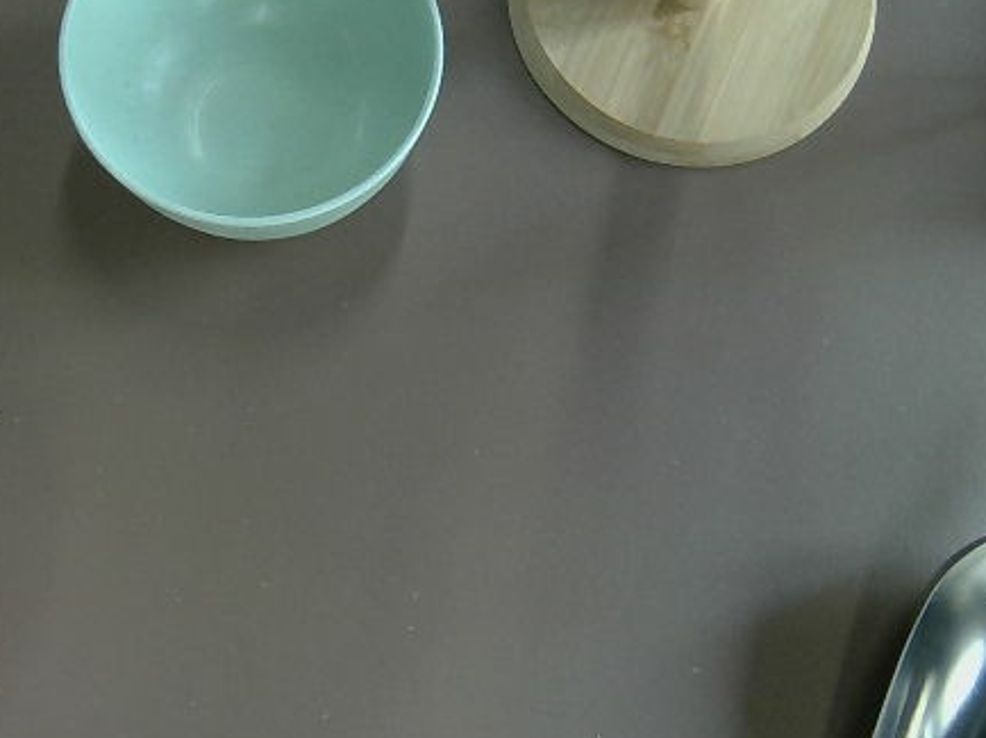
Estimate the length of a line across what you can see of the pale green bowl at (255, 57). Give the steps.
Physical span: about 13.1 cm
Edge pixels: (62, 77), (439, 77)
Span in pixels = 439 - 62 = 377 px
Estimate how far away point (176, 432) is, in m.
0.399
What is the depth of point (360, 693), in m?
0.381
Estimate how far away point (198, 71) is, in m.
0.413
